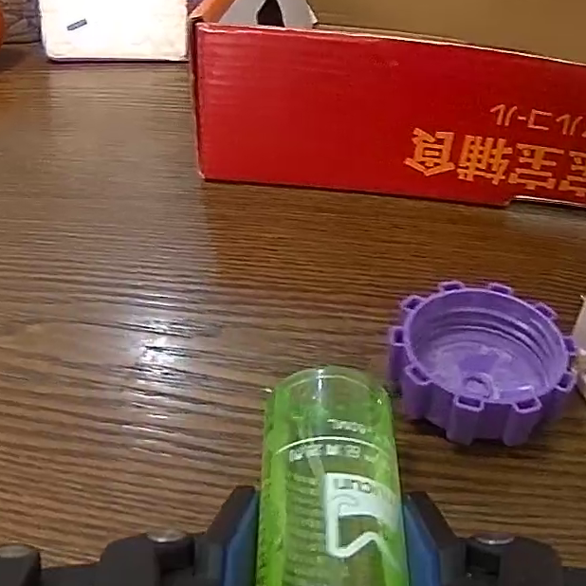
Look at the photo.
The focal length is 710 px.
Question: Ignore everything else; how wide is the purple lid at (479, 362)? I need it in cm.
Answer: About 5.1 centimetres.

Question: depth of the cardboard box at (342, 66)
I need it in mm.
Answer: About 256 millimetres.

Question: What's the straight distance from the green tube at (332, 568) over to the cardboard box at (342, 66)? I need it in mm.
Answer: About 197 millimetres.

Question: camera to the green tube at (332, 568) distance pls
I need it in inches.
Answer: About 4.7 inches.

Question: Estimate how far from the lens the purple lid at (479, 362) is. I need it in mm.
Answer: About 203 millimetres.

